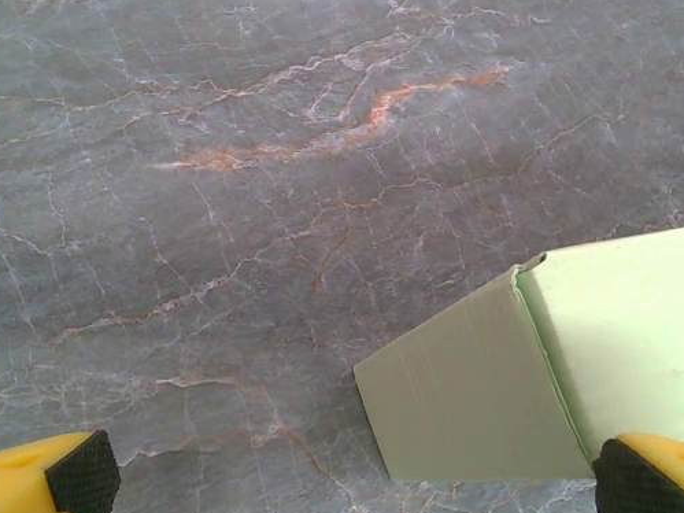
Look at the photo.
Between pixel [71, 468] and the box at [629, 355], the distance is 101 mm.
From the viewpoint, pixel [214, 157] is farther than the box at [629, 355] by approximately 103 mm.
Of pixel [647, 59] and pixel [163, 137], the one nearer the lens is pixel [163, 137].
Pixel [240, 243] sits 197 mm from the camera.
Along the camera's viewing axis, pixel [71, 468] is 81 mm out.
